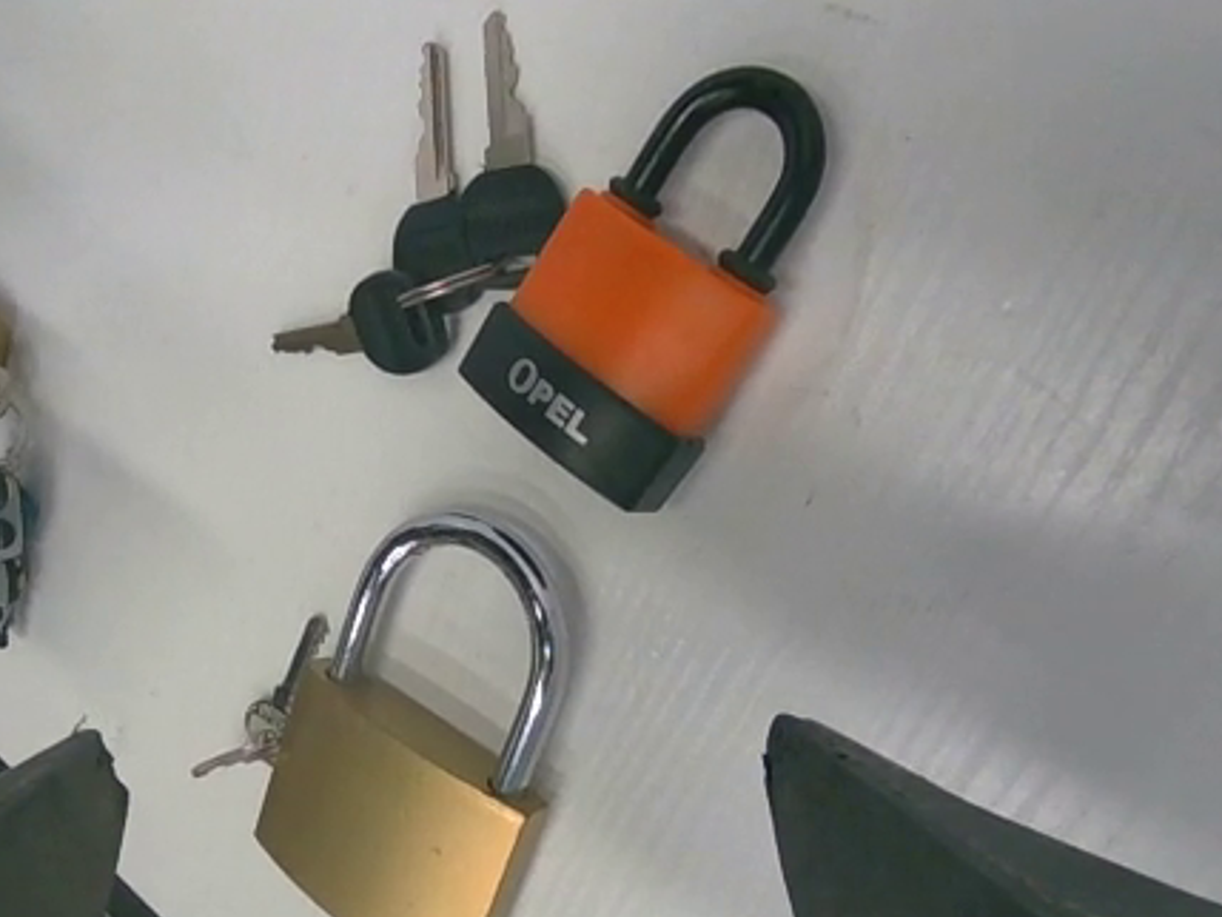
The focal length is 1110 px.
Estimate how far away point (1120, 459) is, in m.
0.167
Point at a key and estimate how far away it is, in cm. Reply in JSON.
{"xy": [511, 200], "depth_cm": 21.4}
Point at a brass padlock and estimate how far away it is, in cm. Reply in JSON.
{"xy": [397, 821], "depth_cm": 24.3}
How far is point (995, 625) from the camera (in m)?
0.181
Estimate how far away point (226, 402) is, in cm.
27.8
